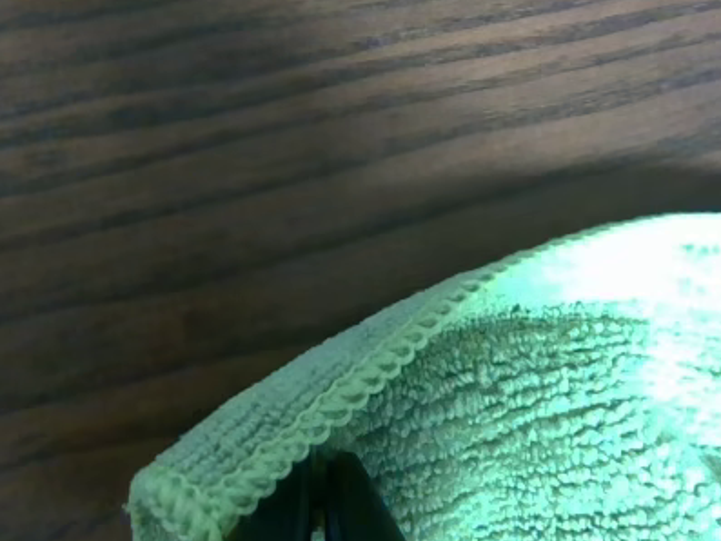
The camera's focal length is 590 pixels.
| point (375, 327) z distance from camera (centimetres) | 9.7 |
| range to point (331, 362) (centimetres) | 9.1 |
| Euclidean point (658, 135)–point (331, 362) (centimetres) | 8.2 |
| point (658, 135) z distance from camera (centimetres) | 12.2 |
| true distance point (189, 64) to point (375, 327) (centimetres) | 5.2 |
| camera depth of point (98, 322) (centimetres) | 8.9 |
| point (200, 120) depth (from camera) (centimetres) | 9.4 |
